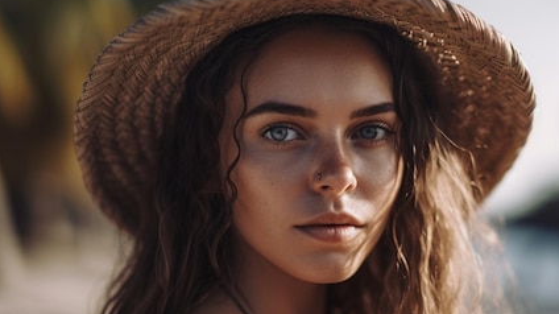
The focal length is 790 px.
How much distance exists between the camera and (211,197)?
1.85 meters

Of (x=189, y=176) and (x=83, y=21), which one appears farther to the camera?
(x=83, y=21)

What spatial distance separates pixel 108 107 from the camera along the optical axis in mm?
1897

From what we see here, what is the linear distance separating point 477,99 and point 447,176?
21 cm

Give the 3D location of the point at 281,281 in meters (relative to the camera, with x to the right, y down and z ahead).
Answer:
(0.00, 0.29, 1.86)

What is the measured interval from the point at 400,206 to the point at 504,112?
0.38 meters

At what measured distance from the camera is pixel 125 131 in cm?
199

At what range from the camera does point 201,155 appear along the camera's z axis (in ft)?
6.03

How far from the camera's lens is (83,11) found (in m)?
11.2

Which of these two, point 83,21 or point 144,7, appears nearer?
point 83,21

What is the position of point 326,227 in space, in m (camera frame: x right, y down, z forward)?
(0.10, 0.15, 1.63)

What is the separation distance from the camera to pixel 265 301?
5.98 ft

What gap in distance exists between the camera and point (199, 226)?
6.01 ft

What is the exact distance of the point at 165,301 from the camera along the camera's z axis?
1.79 meters

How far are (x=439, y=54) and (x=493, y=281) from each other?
0.71 metres

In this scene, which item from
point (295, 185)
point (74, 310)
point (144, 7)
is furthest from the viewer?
point (144, 7)

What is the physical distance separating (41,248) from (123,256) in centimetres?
1795

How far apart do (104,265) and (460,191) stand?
16.2 m

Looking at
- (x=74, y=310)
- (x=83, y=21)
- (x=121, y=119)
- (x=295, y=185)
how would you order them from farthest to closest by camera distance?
(x=83, y=21) > (x=74, y=310) > (x=121, y=119) > (x=295, y=185)

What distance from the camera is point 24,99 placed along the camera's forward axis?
13945 mm

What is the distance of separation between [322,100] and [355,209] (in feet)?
0.77

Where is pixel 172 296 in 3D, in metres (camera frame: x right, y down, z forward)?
(-0.24, 0.31, 1.81)

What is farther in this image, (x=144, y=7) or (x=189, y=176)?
(x=144, y=7)
